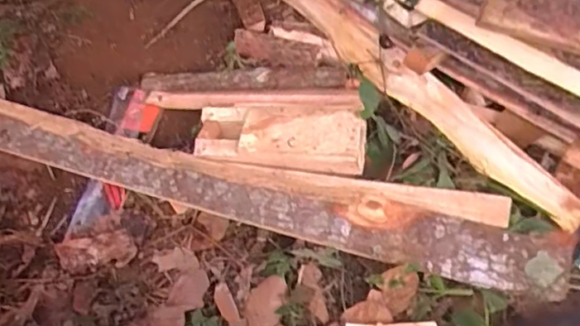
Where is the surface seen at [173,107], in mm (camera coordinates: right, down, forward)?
(-204, -95, 980)

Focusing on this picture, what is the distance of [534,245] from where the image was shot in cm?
78.6

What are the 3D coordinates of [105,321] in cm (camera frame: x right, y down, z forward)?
(-25.6, 22.0, 75.9)

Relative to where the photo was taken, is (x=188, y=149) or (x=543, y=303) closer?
(x=543, y=303)

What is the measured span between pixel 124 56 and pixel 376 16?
467 mm

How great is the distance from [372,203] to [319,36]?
0.334m

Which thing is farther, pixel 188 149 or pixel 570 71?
pixel 188 149

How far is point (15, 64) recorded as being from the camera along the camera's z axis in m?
1.009

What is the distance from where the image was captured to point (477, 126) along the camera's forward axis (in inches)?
33.19

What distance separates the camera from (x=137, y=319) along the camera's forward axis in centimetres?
76.5

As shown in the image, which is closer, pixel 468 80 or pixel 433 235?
pixel 433 235

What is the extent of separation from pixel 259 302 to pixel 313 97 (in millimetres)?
346

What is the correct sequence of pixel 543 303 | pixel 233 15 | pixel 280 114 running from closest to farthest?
pixel 543 303, pixel 280 114, pixel 233 15

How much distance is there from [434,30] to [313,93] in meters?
0.208

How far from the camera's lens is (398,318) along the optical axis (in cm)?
76.3

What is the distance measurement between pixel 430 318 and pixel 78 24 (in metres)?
0.818

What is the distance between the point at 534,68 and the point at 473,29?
9.9 cm

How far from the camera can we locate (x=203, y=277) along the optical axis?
811 millimetres

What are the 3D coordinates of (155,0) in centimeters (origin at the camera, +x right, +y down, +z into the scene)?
(-27.3, -32.6, 114.2)

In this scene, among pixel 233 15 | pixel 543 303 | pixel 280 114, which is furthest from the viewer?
pixel 233 15

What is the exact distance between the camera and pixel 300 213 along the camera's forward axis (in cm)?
82.8

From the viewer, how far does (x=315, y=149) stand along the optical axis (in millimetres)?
847

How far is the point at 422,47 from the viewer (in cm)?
87.0
